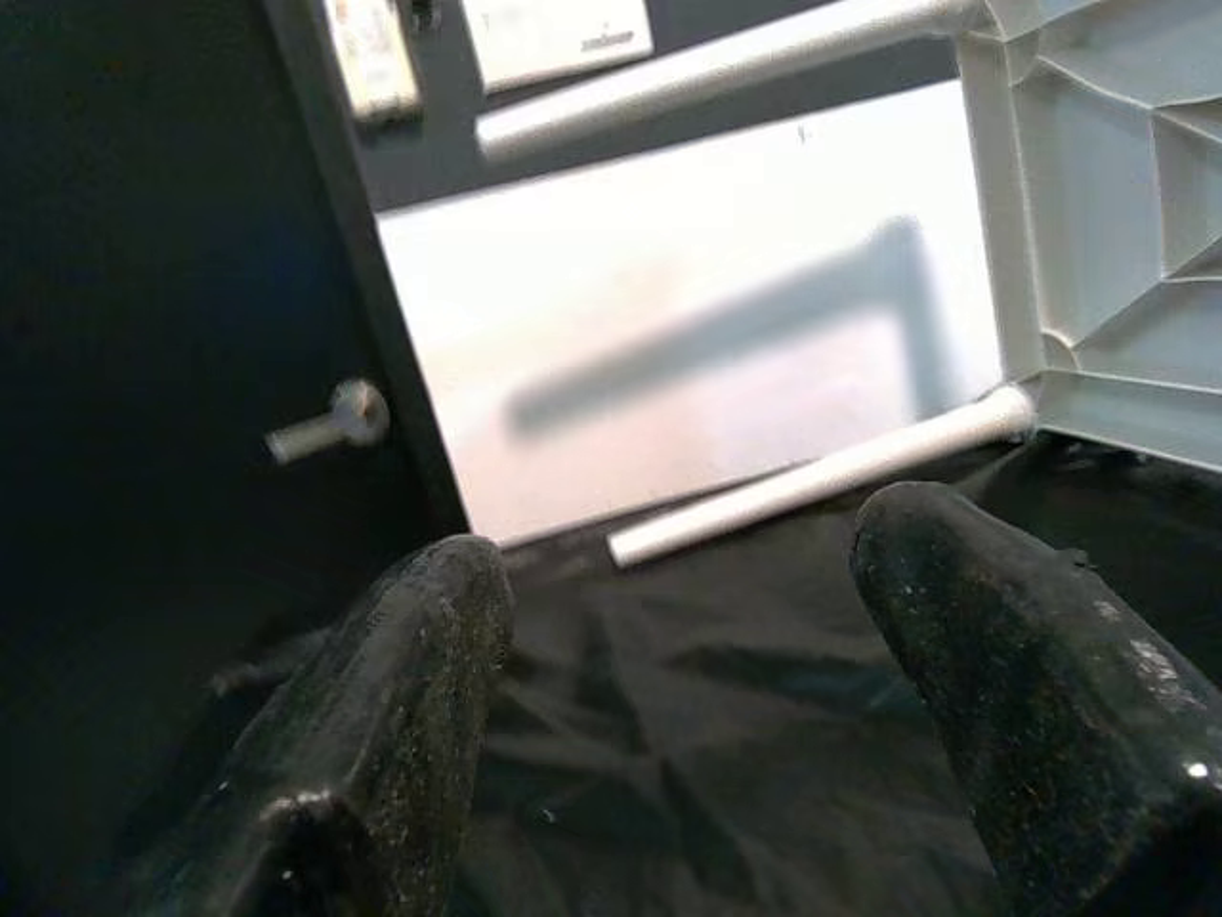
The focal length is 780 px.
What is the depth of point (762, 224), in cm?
73.5
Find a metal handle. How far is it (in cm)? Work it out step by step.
Location: (329, 423)
Endpoints: (283, 465), (382, 396)
Size in the image = √((382 − 283)² + (465 − 396)²) = 121 px
True size ≈ 12.8 cm
Distance = focal length × true size ÷ size in the image = 780 × 12.8 ÷ 121 = 82.5 cm
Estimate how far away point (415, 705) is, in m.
0.07
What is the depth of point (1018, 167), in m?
0.59
